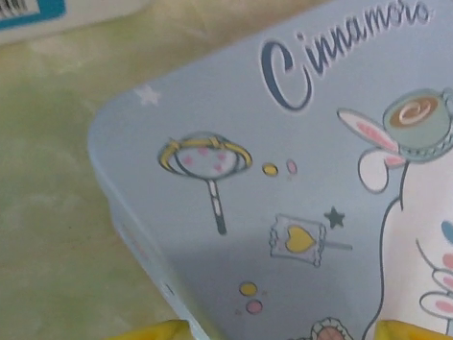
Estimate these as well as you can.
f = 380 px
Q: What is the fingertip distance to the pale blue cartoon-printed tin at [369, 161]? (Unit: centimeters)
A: approx. 5.1 centimeters
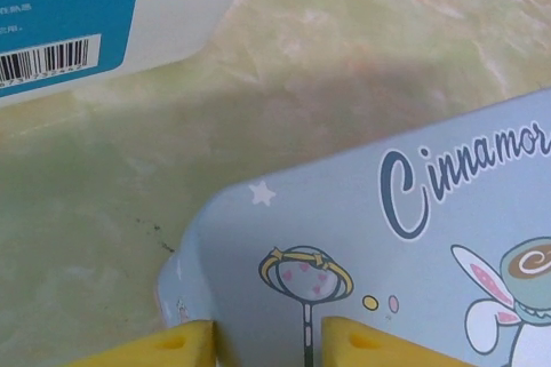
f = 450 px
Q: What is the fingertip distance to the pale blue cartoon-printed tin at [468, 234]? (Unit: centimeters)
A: approx. 5.9 centimeters
